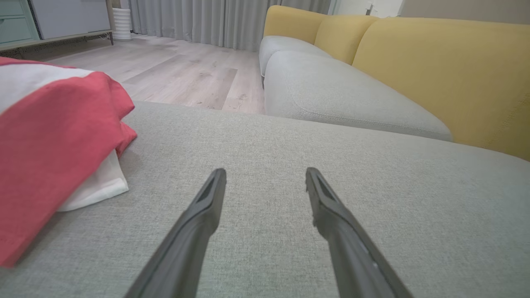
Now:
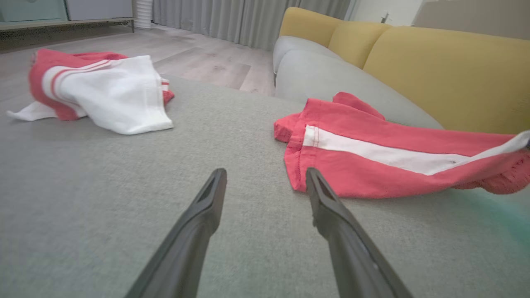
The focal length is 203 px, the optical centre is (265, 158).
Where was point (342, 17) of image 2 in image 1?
[325, 12]
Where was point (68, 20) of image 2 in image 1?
[41, 39]
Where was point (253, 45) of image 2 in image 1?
[238, 47]
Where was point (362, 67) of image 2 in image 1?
[351, 63]
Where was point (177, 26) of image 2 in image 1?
[158, 34]
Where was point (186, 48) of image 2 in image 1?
[169, 57]
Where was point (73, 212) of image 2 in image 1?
out of view
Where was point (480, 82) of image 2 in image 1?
[481, 74]
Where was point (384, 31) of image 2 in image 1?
[371, 24]
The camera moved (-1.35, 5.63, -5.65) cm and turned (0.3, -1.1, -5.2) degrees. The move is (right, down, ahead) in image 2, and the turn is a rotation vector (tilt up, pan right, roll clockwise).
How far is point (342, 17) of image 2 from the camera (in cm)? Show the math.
Same point in image 1: (325, 12)
Lens distortion: small
With the camera's turn undone = (325, 12) rotated by (-0.3, 1.1, 5.2) degrees = (342, 19)
Parallax in y = 19 − 17 = 2 px, too small to triangulate
Depth ≈ 311.0 cm
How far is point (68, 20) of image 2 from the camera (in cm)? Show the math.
Same point in image 1: (41, 39)
Lens distortion: too large to triangulate
Depth ≈ 150.0 cm
